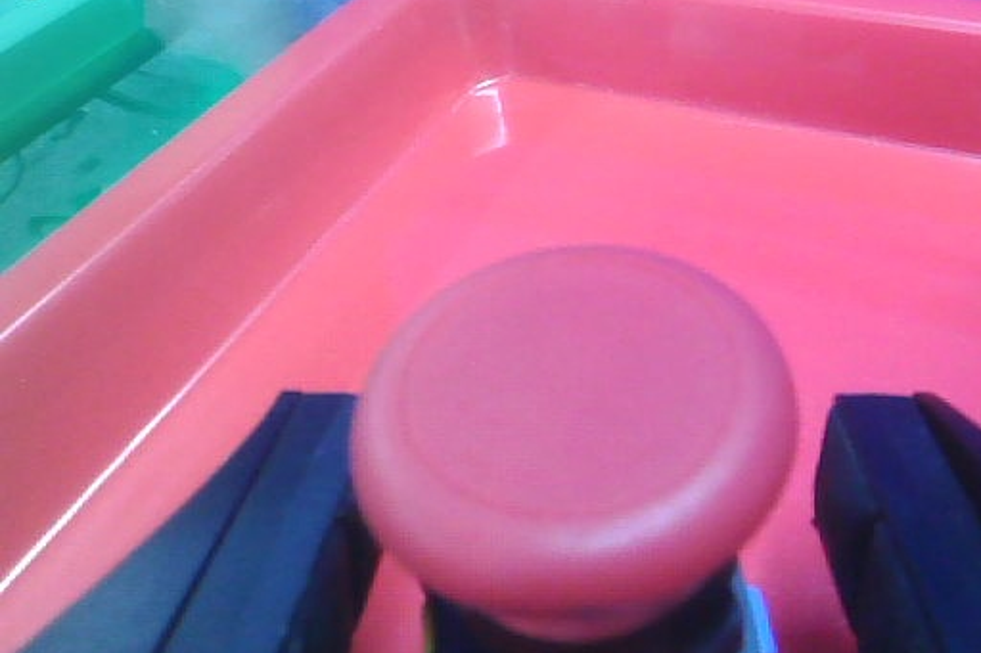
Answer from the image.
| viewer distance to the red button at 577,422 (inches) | 3.0 |
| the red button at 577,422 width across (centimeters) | 3.5 |
